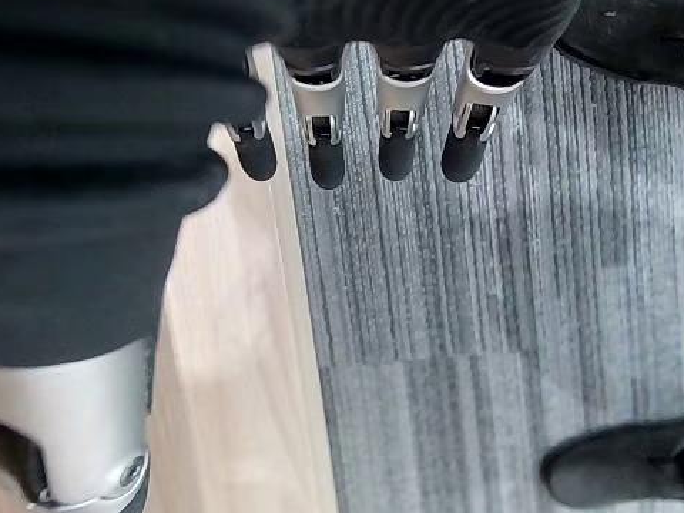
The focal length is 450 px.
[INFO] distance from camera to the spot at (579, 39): 39.0 centimeters
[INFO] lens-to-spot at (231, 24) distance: 5.7 centimeters
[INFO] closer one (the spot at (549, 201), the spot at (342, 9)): the spot at (342, 9)
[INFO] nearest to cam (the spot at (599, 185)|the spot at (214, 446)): the spot at (214, 446)
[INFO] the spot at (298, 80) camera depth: 12.9 centimeters
